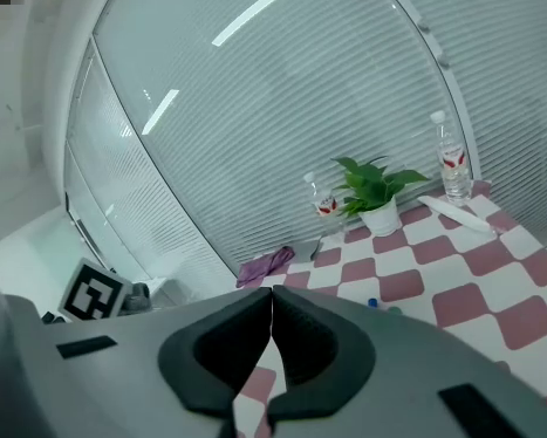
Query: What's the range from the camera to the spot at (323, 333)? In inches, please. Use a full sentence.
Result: The camera sees the spot at (323, 333) at a depth of 2.8 in.
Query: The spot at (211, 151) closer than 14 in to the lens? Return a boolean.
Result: false
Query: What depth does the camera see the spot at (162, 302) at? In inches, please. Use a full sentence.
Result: From the look of it, the spot at (162, 302) is 61.2 in from the camera.
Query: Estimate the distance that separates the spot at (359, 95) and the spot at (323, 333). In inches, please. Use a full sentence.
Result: The distance of the spot at (359, 95) from the spot at (323, 333) is about 21.2 in.
